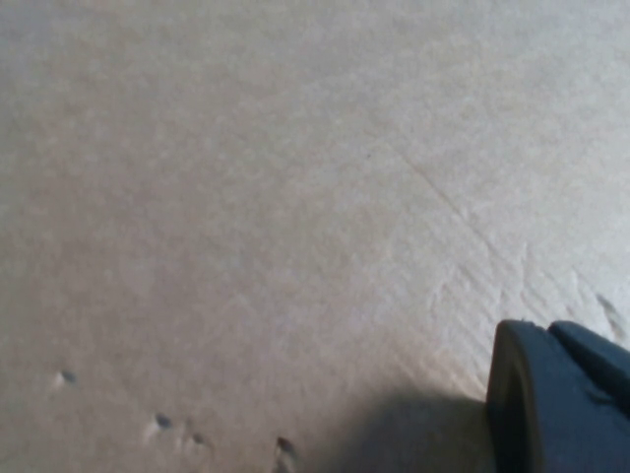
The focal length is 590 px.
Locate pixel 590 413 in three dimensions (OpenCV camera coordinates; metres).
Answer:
(0.039, 0.024, 0.084)

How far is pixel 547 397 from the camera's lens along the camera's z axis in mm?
87

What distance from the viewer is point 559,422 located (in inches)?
3.18

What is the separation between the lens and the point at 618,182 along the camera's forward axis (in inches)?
5.76

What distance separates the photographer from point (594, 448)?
0.07 metres

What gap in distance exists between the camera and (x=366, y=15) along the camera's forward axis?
159 mm

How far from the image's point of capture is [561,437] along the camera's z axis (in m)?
0.08

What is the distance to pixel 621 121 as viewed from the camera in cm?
16.1

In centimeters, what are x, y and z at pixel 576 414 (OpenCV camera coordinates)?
(3.7, 2.4, 8.4)

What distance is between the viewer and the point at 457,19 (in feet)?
0.55

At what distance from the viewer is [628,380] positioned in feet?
0.28
